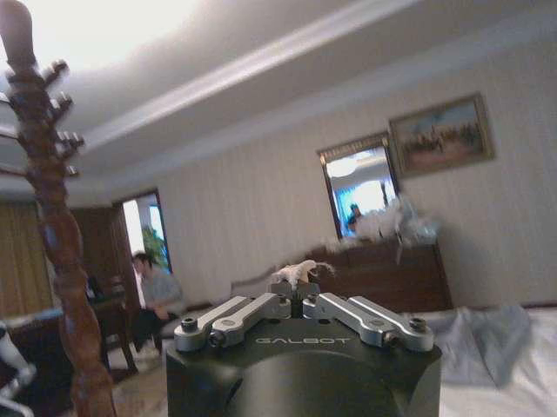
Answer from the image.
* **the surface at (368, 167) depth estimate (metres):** 3.469
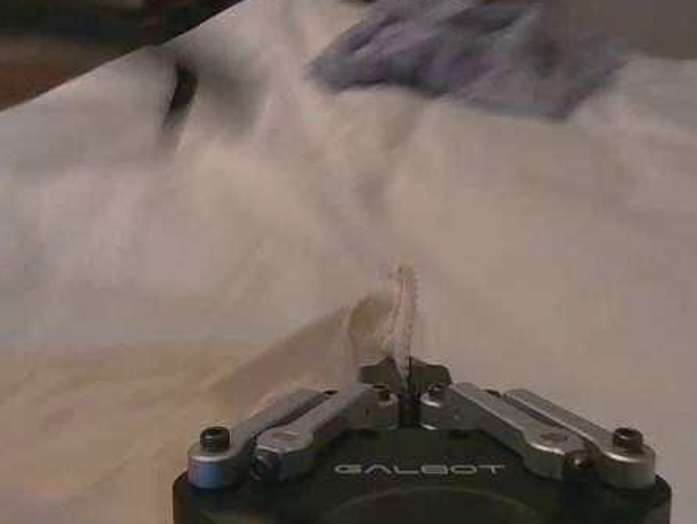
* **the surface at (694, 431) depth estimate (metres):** 0.390
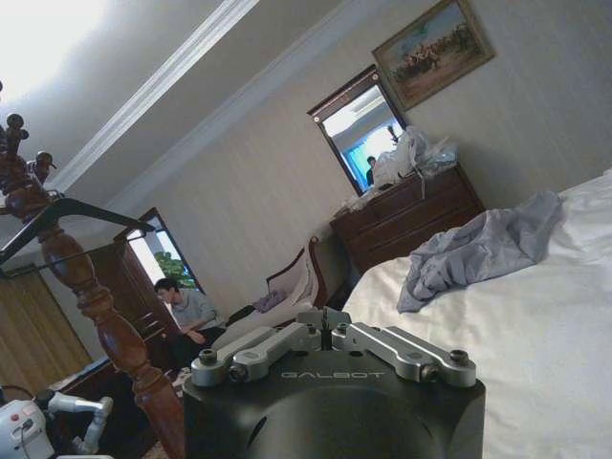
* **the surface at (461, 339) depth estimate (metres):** 0.762
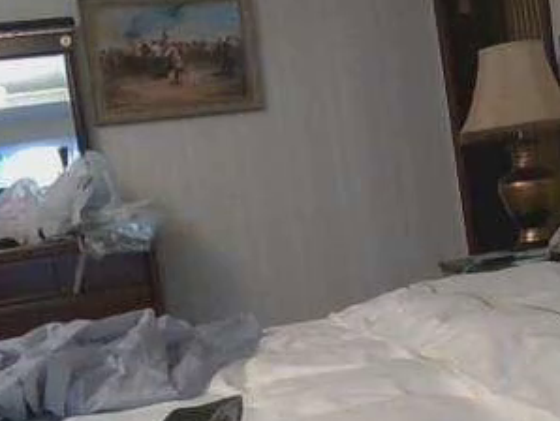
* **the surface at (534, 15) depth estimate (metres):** 2.761
